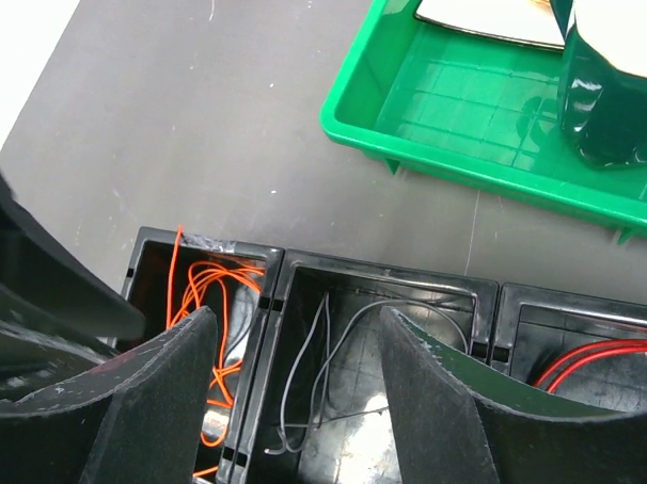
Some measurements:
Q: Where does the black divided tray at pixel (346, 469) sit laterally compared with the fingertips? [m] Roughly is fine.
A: 0.03 to the right
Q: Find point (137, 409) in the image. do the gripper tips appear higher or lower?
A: higher
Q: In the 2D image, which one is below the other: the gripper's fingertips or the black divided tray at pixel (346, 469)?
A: the black divided tray at pixel (346, 469)
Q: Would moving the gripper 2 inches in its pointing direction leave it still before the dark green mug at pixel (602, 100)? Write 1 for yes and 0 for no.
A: 1
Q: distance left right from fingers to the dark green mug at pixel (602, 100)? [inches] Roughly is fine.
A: 6 to the right
